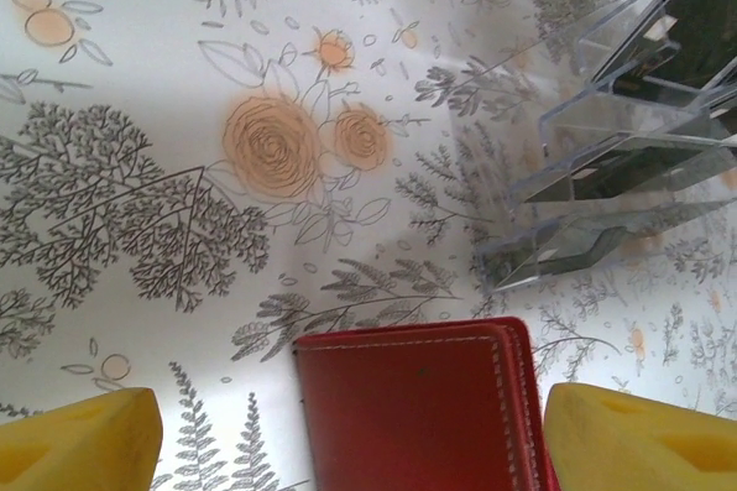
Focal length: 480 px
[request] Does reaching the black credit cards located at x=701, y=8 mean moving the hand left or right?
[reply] Right.
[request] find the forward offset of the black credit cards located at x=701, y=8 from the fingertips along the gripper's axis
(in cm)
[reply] 11.9 cm.
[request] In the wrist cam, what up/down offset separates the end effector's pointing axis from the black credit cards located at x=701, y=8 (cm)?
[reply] Up by 6.9 cm.
